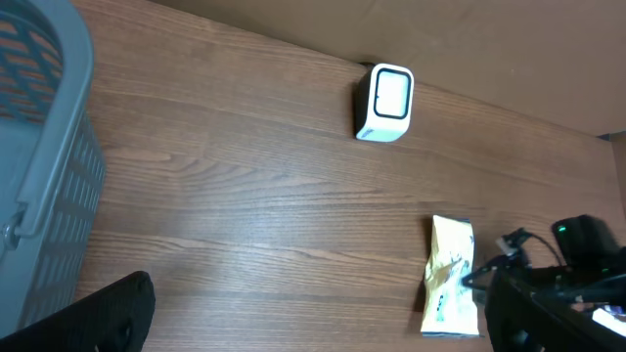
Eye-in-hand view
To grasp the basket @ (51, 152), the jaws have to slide left.
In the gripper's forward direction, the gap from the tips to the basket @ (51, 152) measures 110mm.
